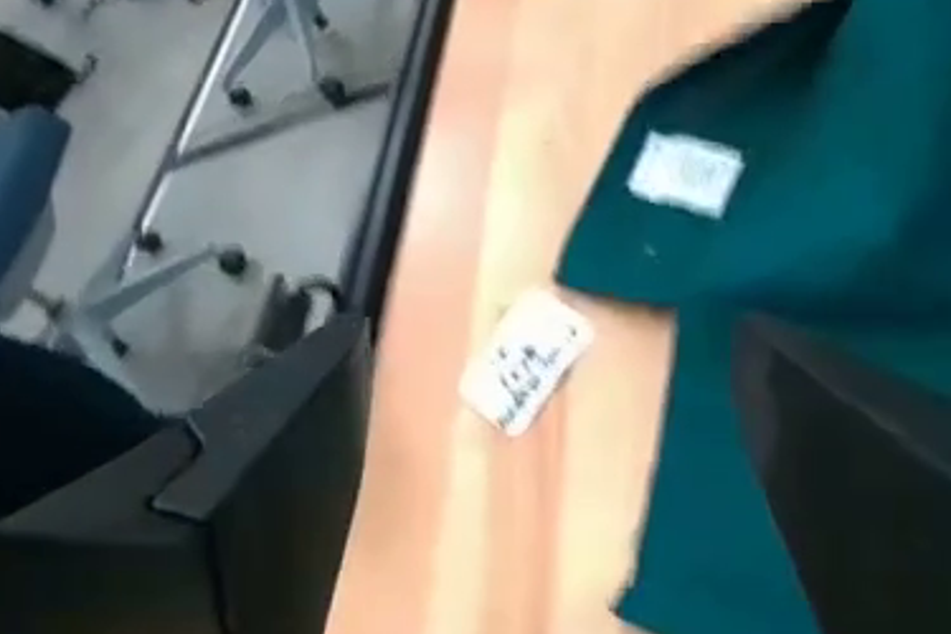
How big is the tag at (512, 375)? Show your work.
Physical span ≈ 5.1 cm
Endpoints: (484, 414), (566, 304)
Apparent span = √((566 - 484)² + (414 - 304)²) = 137 px
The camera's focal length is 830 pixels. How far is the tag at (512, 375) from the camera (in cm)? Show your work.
Distance from the camera = focal length · physical span / apparent span = 830 · 5.1 / 137 = 30.9 cm
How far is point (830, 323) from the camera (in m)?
0.251
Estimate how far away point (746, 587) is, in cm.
22.4
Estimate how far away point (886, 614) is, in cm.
7.4
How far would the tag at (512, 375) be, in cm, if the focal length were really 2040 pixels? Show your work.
Distance from the camera = focal length · physical span / apparent span = 2040 · 5.1 / 137 = 75.9 cm
